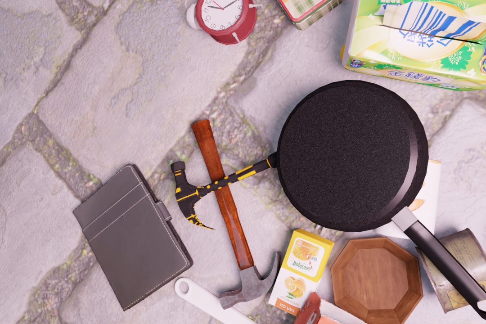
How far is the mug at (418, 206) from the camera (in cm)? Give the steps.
Endpoints: (440, 161), (383, 235)
Actual size ≈ 12.9 cm
Apparent size = √((440 − 383)² + (235 − 161)²) = 93 px
Focal length ≈ 410 px
Distance = focal length × actual size / apparent size = 410 × 12.9 / 93 = 56.9 cm
